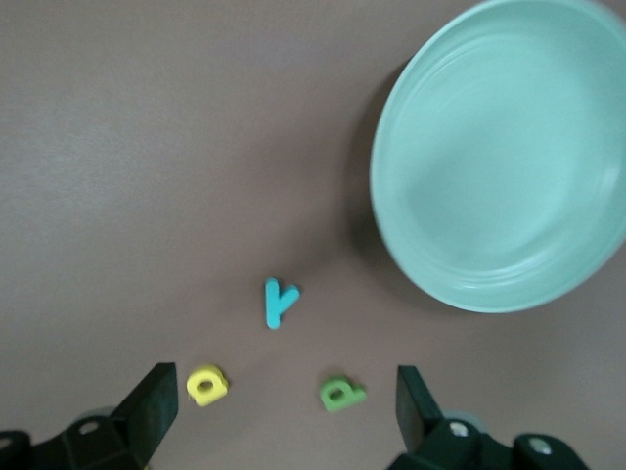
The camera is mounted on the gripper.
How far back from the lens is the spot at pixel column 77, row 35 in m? 0.209 m.
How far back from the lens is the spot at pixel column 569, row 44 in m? 0.237 m.
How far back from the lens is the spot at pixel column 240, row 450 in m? 0.293 m.
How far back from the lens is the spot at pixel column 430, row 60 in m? 0.226 m.
